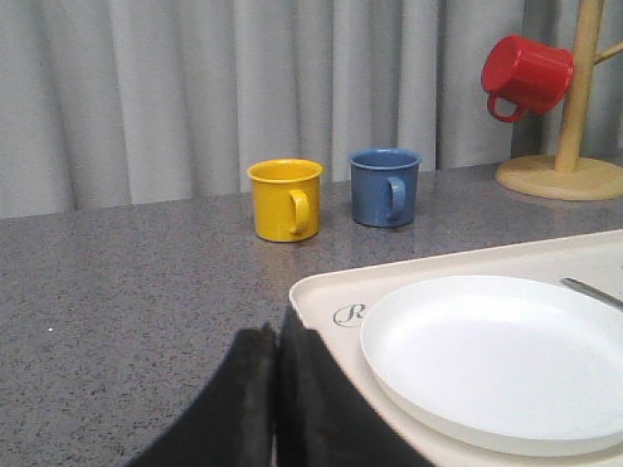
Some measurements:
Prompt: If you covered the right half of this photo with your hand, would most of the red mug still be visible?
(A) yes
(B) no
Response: (B) no

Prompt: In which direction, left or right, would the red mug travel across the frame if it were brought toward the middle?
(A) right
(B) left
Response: (B) left

